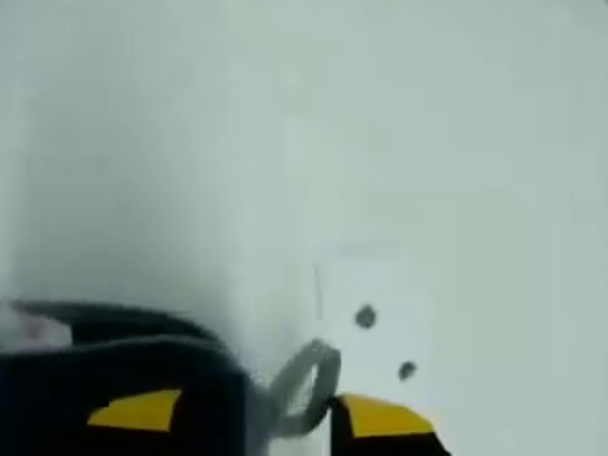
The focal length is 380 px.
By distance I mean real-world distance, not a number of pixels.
**What's the as-the-crow-flies distance from point (198, 22) to point (144, 73)?**
4.5 cm

**Estimate the real-world distance between point (421, 95) and point (26, 128).**
22.2 cm

**Please tell me the depth of point (385, 342) as seen from the camera.**
17.8 cm

**Estimate depth: point (247, 44).**
19.1 cm

**Give the depth of point (198, 22) relative to the camera.**
18.5 cm

**what depth is point (26, 128) at**
14.7 cm

**Tell me the distance between the camera and point (421, 95).**
21.8 cm

